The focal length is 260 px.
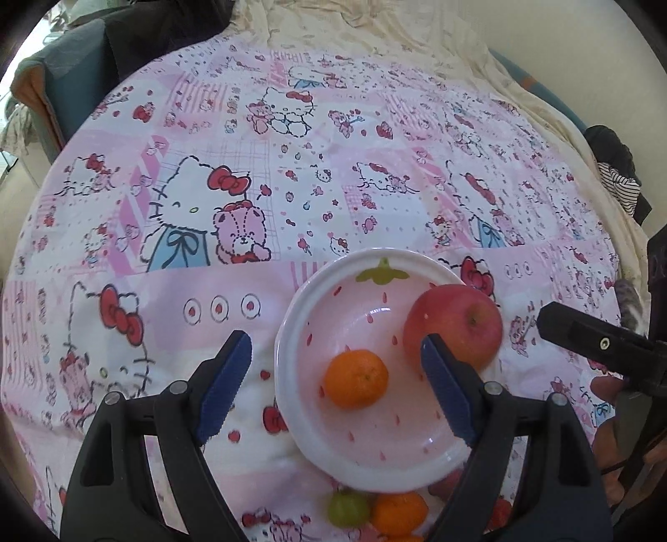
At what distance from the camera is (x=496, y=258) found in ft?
0.833

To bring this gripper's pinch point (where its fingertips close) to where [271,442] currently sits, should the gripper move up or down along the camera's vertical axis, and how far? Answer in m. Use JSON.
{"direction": "down", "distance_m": 0.081}

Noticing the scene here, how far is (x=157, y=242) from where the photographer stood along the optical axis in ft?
0.537

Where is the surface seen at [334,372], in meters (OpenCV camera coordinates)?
(0.000, 0.067, 0.156)

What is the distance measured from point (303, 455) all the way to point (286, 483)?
0.082 ft

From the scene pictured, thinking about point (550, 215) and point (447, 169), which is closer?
point (447, 169)

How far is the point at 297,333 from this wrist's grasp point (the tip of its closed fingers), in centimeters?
4.9

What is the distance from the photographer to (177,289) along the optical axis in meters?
0.160

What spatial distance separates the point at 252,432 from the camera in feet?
0.458

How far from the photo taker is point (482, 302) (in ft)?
0.535

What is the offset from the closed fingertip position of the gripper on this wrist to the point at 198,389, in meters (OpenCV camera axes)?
(-0.044, 0.004, -0.063)

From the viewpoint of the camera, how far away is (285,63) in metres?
0.402

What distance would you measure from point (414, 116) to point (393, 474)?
1.537ft

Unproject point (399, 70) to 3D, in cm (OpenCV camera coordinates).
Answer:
(17.2, -52.3, 51.9)

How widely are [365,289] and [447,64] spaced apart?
1.080m

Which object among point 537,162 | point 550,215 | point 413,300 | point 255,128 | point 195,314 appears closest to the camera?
point 195,314

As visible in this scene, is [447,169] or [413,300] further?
[447,169]

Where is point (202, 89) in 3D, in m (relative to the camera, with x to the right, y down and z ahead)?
(-0.185, -0.249, 0.261)

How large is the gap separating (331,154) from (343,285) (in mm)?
159

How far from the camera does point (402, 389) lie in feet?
0.616

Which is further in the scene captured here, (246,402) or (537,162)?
(537,162)

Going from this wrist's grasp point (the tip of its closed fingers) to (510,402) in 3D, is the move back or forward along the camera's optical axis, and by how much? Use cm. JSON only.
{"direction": "back", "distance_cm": 7.2}

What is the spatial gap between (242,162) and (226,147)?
0.033 meters

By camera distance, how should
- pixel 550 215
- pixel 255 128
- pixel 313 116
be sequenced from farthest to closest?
pixel 550 215 > pixel 313 116 > pixel 255 128

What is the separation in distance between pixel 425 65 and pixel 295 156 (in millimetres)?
821

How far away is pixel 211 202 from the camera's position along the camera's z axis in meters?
0.199

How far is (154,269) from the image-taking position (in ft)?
0.510
